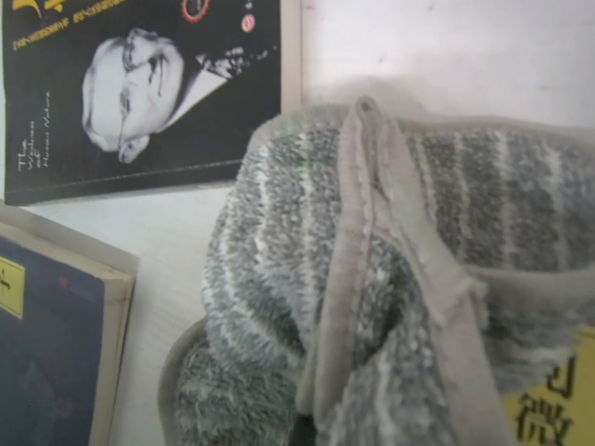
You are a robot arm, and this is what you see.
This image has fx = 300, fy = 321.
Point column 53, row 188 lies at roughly 188 mm from the camera.
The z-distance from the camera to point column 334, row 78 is 108 mm.
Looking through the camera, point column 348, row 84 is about 105 mm away.
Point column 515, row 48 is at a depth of 78 mm.
